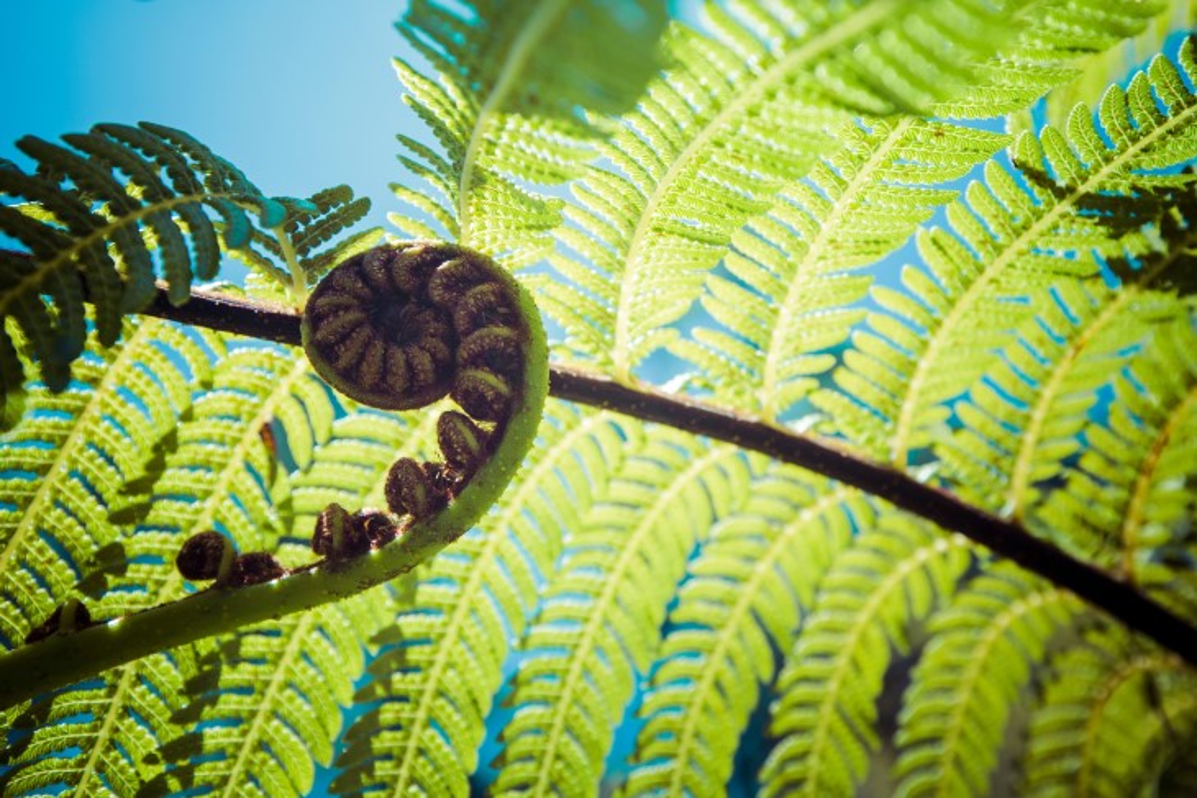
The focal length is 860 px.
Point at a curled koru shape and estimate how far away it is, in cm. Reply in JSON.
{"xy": [420, 362], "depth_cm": 24.1}
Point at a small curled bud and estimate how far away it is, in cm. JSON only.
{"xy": [351, 531], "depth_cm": 23.1}
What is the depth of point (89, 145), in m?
0.235
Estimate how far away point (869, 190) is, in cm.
30.2
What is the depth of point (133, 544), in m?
0.325
